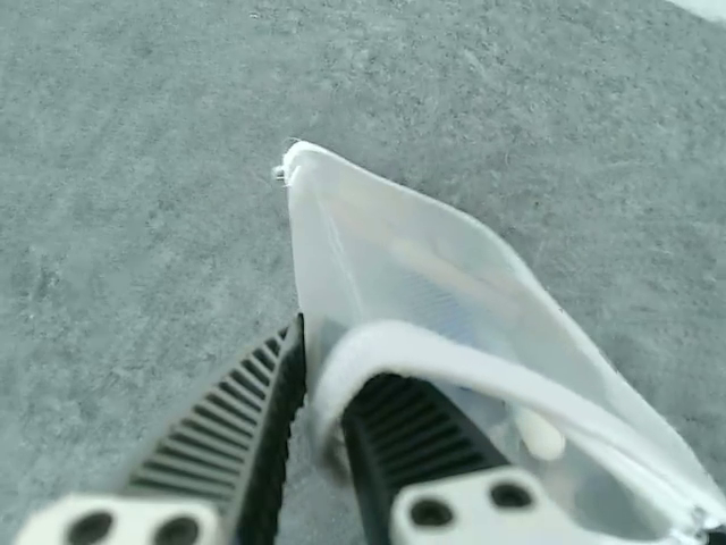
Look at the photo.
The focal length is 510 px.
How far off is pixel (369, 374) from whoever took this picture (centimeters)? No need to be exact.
11 centimeters, roughly.
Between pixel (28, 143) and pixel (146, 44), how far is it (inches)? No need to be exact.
4 inches or so.
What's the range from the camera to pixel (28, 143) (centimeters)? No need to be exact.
I'd say 30 centimeters.
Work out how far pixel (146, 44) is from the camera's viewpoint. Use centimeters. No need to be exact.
I'd estimate 33 centimeters.
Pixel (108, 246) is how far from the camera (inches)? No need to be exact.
Around 11 inches.
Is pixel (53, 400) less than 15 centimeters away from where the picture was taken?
no
